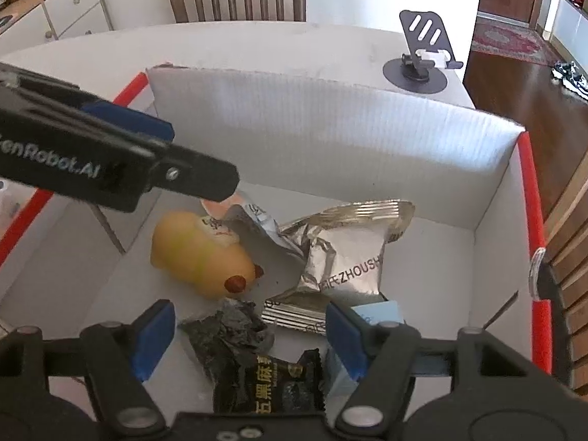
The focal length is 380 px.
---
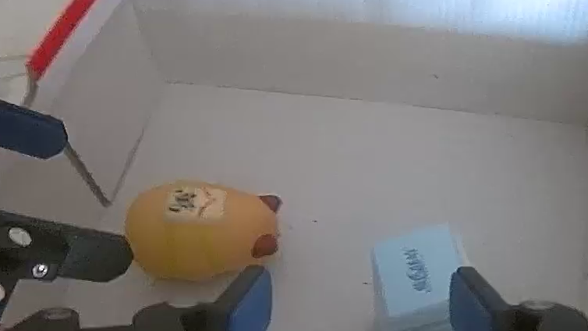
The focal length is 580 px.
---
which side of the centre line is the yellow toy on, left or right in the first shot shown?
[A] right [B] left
B
